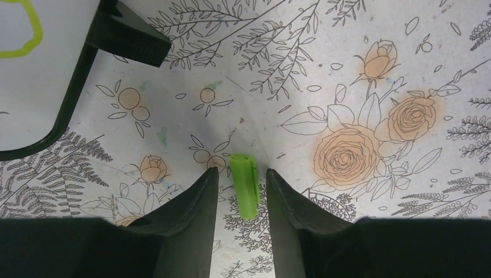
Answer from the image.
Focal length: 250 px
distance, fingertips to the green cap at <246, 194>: 13 millimeters.
